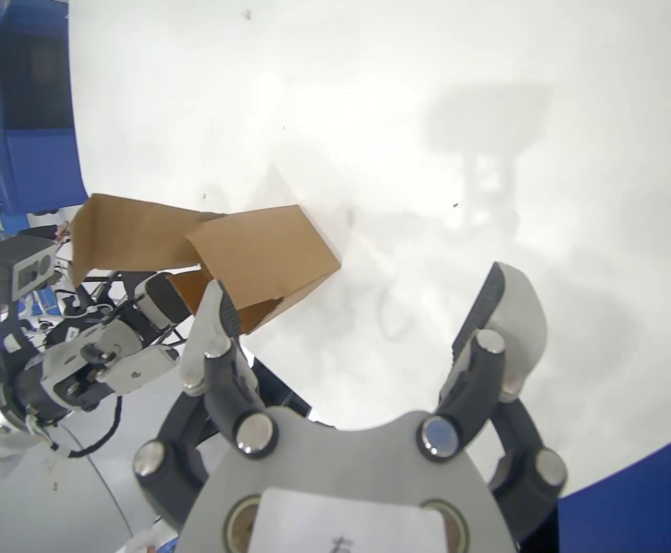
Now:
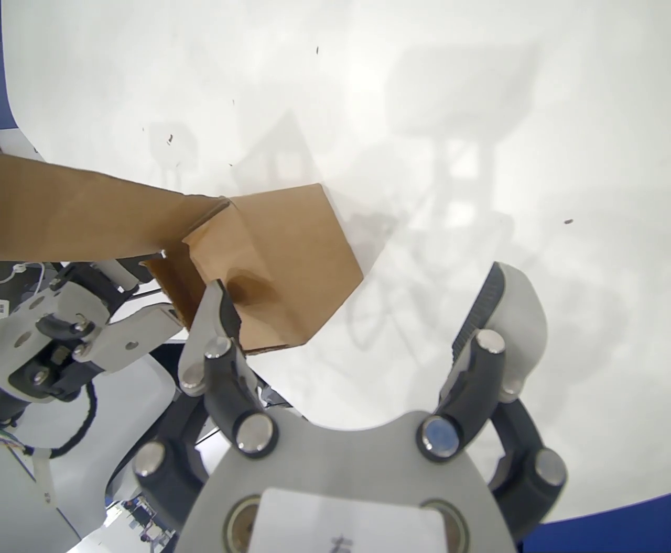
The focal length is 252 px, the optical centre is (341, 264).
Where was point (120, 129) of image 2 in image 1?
[169, 195]
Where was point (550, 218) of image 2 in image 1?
[436, 206]
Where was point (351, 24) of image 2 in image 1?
[297, 112]
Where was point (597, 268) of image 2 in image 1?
[480, 234]
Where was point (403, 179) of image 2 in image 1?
[344, 198]
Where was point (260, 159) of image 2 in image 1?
[259, 201]
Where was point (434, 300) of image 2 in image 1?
[384, 281]
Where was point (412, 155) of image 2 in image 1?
[345, 182]
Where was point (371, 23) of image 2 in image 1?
[307, 110]
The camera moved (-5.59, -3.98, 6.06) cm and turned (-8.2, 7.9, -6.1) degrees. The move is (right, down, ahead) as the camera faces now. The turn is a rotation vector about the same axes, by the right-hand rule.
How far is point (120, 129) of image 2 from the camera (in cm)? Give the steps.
In image 1: (169, 195)
Lens distortion: too large to triangulate
Depth by eye ≈ 24.5 cm
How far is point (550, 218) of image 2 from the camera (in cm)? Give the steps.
In image 1: (436, 206)
Lens distortion: small
With the camera's turn undone = (436, 206) rotated by (8.2, -7.9, 6.1) degrees = (408, 179)
Parallax in x = 408 - 550 = -142 px
Pixels from centre = 408 - 341 = 67 px
Depth = (focal length · move right - pixels from centre · move ahead) / parallax = (252 · (-5.59) - 67 · 6.06) / (-142) = (-1408.68 - 406.02) / (-142) = -1814.7 / (-142) = 12.8 cm
